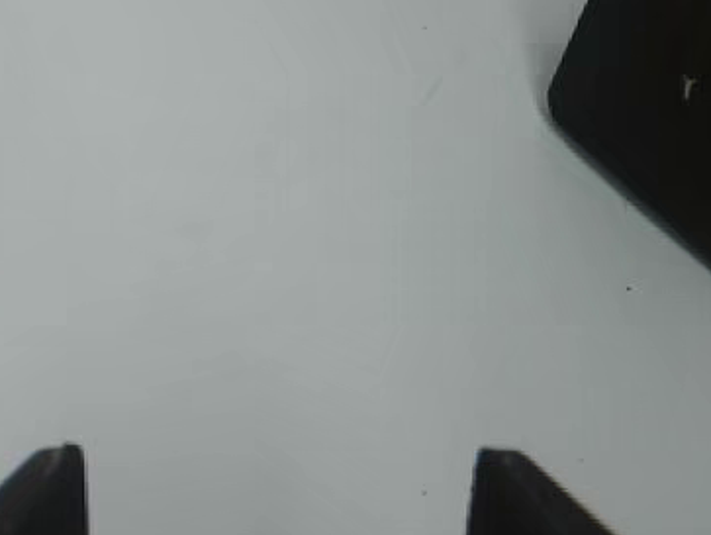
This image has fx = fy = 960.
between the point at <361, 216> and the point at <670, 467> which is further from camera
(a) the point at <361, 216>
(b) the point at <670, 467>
a
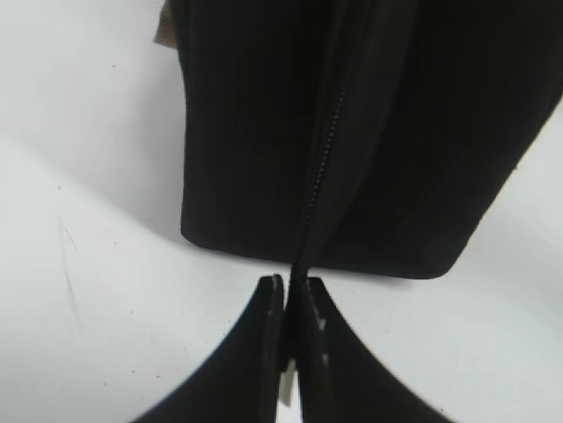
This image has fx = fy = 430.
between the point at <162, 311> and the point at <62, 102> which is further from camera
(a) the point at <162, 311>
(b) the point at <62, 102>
b
